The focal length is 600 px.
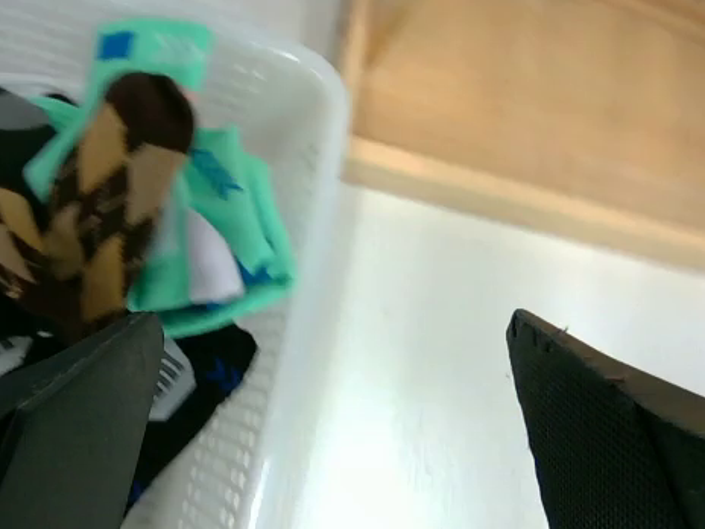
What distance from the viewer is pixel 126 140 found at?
273 mm

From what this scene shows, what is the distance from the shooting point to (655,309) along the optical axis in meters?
0.51

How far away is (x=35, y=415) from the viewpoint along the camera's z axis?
0.288 ft

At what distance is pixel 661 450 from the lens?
81 mm

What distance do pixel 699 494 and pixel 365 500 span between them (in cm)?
36.6

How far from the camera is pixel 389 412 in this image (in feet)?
1.40

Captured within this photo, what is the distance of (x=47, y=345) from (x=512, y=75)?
0.41m

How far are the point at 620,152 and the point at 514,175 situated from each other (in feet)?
0.37

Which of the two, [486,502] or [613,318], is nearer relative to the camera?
[486,502]

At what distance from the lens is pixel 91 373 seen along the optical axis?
0.11 metres

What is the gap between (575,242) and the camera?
0.49m

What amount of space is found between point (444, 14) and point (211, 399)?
359mm

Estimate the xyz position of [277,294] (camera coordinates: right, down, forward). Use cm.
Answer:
(-3.9, 1.5, 30.9)

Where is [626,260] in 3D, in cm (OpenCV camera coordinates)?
(23.0, -0.3, 50.8)

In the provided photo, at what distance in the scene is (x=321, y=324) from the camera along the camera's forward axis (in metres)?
0.42

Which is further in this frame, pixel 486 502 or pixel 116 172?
pixel 486 502

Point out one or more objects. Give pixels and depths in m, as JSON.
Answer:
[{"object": "brown argyle sock", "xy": [81, 212], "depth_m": 0.280}]

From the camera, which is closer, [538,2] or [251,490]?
[251,490]
